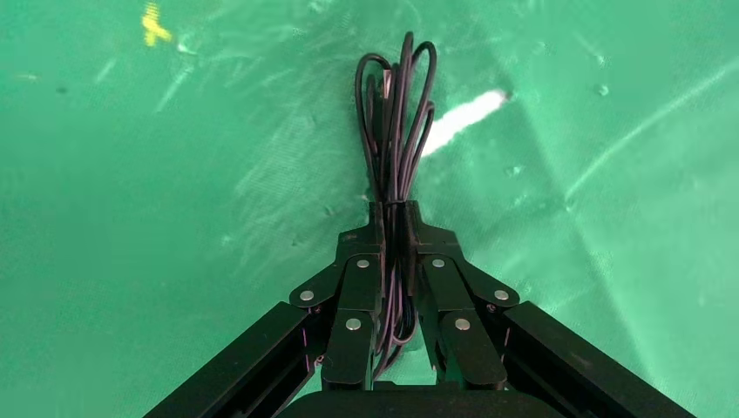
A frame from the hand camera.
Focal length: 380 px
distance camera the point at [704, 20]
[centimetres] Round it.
18 cm.
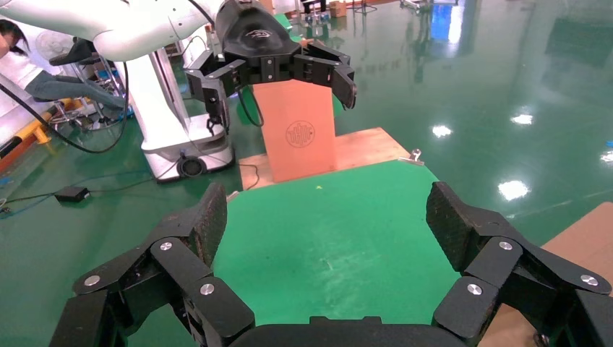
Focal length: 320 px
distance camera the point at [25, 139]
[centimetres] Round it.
247 cm.
